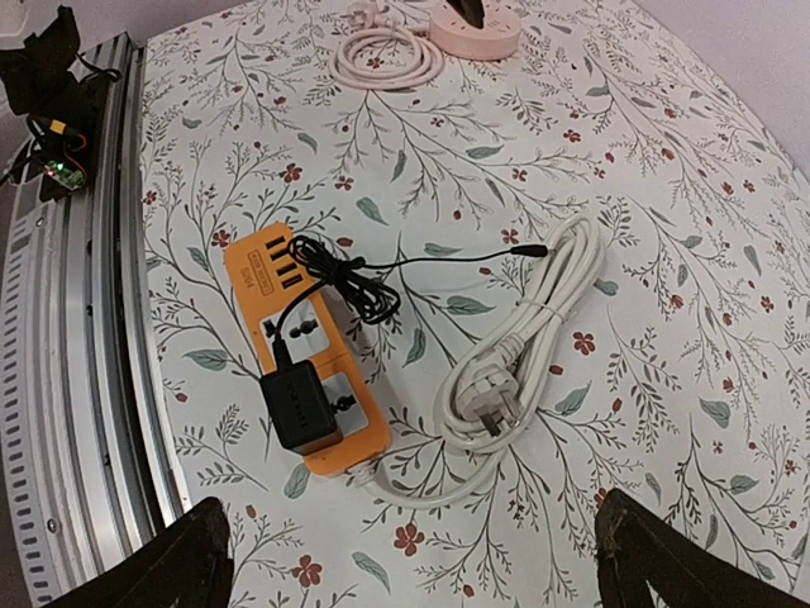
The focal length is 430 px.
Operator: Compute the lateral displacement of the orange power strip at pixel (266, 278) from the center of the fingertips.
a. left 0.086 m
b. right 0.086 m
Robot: a
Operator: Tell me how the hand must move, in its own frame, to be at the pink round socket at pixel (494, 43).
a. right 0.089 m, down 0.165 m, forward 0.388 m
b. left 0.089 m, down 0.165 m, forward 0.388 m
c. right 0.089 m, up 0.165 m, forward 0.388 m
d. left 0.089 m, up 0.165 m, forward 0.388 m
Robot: c
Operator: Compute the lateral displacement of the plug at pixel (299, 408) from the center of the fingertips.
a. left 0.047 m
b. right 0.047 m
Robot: a
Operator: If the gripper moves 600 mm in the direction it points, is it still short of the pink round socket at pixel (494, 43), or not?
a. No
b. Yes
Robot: a
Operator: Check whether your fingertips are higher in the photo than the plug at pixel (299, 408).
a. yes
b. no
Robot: b
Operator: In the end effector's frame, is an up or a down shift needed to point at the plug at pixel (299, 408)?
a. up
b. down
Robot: b
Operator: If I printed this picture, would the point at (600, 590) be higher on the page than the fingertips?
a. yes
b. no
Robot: b
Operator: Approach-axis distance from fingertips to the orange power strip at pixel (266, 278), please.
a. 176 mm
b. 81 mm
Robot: a
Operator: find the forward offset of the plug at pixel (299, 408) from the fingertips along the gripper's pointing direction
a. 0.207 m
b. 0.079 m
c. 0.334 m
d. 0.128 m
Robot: b
